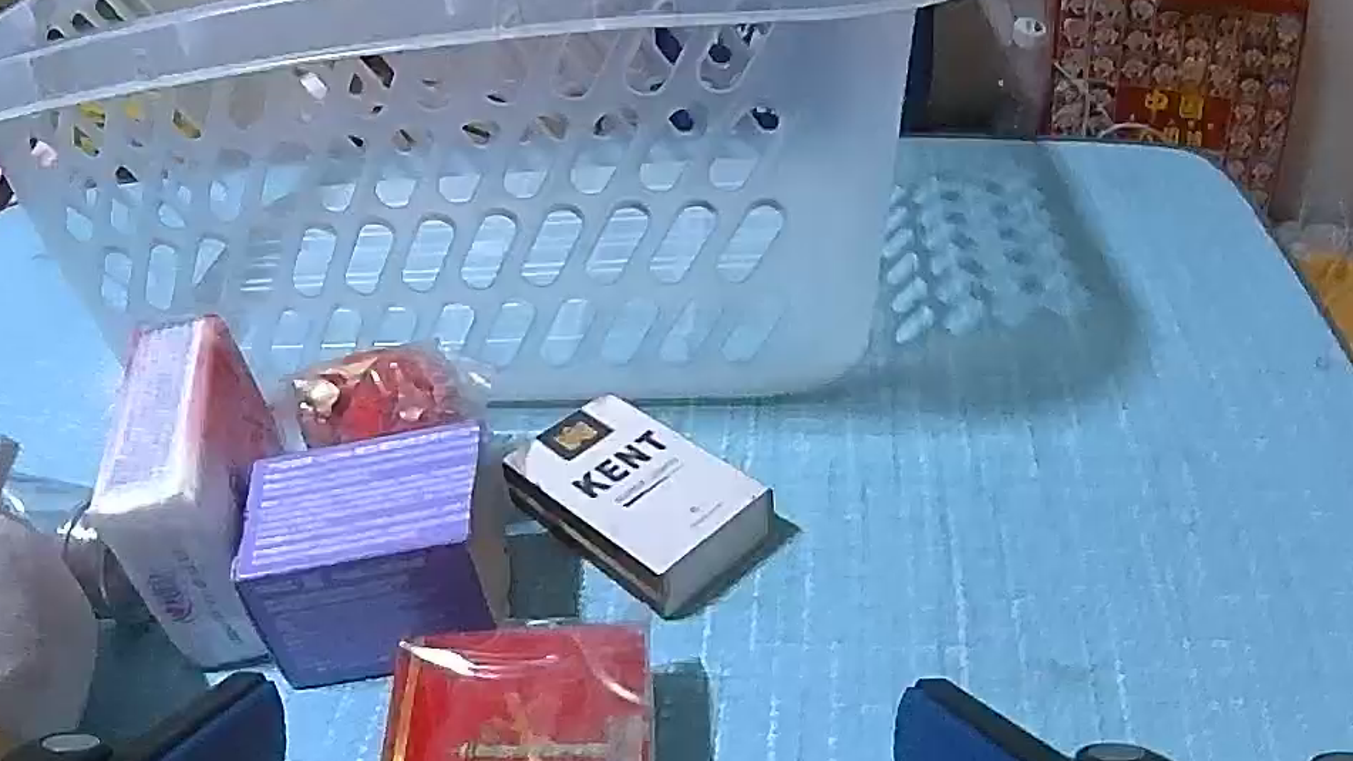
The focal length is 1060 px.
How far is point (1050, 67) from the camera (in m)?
0.91
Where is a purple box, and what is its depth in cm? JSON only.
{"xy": [372, 555], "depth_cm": 20.6}
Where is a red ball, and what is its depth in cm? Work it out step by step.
Pixel: (379, 391)
Endpoints: (295, 408), (475, 375)
Apparent size = √((475 − 295)² + (408 − 375)²) = 183 px
Real size ≈ 4.4 cm
Distance from the camera = focal length × real size ÷ apparent size = 1060 × 4.4 ÷ 183 = 25.5 cm
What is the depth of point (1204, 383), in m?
0.27
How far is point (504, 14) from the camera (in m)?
0.20
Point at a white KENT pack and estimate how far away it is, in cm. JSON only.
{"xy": [642, 498], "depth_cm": 24.2}
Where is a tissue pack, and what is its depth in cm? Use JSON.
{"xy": [179, 470], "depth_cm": 20.9}
